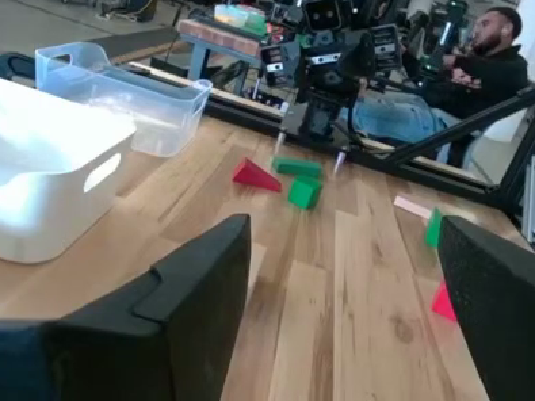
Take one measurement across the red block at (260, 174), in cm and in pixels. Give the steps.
True span ≈ 5.5 cm
Edge pixels: (236, 169), (277, 179)
Apparent span = √((277 − 236)² + (179 − 169)²) = 42 px
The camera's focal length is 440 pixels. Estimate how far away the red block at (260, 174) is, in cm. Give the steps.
Distance = focal length × true span / apparent span = 440 × 5.5 / 42 = 57.6 cm
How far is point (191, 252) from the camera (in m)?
0.082
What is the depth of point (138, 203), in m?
0.443
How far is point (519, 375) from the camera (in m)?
0.075
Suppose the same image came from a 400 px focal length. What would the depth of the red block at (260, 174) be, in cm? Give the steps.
Distance = focal length × true span / apparent span = 400 × 5.5 / 42 = 52.4 cm
